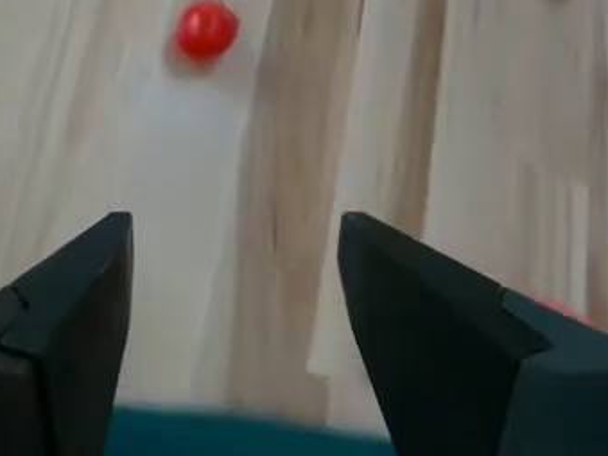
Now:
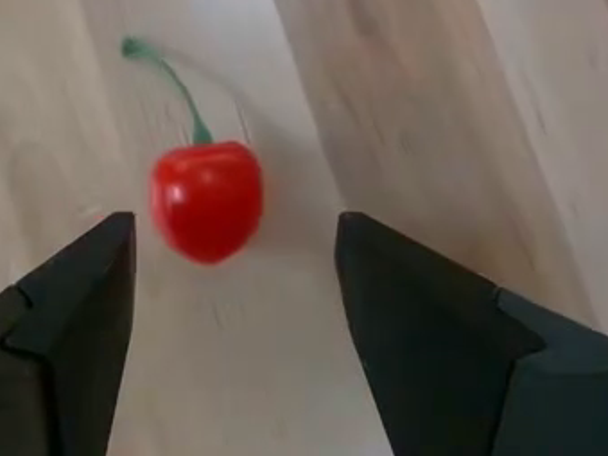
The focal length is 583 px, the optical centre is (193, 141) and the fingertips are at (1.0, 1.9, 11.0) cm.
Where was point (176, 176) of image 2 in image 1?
[199, 12]
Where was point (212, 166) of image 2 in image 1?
[218, 15]
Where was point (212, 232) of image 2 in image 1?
[200, 44]
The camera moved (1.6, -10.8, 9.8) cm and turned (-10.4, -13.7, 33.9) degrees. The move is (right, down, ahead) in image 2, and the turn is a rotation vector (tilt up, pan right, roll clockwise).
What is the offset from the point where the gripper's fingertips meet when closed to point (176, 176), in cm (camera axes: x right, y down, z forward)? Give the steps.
Same point in image 1: (199, 12)
Lens distortion: small
Without the rotation = (199, 12) rotated by (10.4, 13.7, -33.9) degrees = (226, -123)
Parallax in y = -123 − 176 = -299 px
Pixels from centre = -123 − 141 = -264 px
Depth = (focal length × move down − pixels from centre × move ahead) / parallax = (583 × (-10.8) − (-264) × 9.8) / (-299) = (-6296.4 − (-2587.2)) / (-299) = -3709.2 / (-299) = 12.4 cm
Right of the camera = (x − centre x) × depth / focal length = (176 − 193) × 12.4 / 583 = -0.4 cm
Down from the camera = (y − centre y) × depth / focal length = (176 − 141) × 12.4 / 583 = 0.7 cm
From the fingertips = (right, down, depth) − fingertips = (-0.4, 0.7, 12.4) − (1.0, 1.9, 11.0) = (-1.4, -1.2, 1.4) cm
Would the fingertips close on that exact spot? no
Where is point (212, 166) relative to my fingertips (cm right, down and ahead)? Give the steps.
Same point in image 1: (218, 15)
Lens distortion: small
Without the rotation = (218, 15) rotated by (10.4, 13.7, -33.9) degrees = (244, -134)
Parallax in y = -134 − 166 = -300 px
Pixels from centre = -134 − 141 = -275 px
Depth = (focal length × move down − pixels from centre × move ahead) / parallax = (583 × (-10.8) − (-275) × 9.8) / (-300) = (-6296.4 − (-2695)) / (-300) = -3601.4 / (-300) = 12.0 cm
Right of the camera = (x − centre x) × depth / focal length = (212 − 193) × 12.0 / 583 = 0.4 cm
Down from the camera = (y − centre y) × depth / focal length = (166 − 141) × 12.0 / 583 = 0.5 cm
From the fingertips = (right, down, depth) − fingertips = (0.4, 0.5, 12.0) − (1.0, 1.9, 11.0) = (-0.6, -1.4, 1.0) cm
Would the fingertips close on that exact spot? maybe
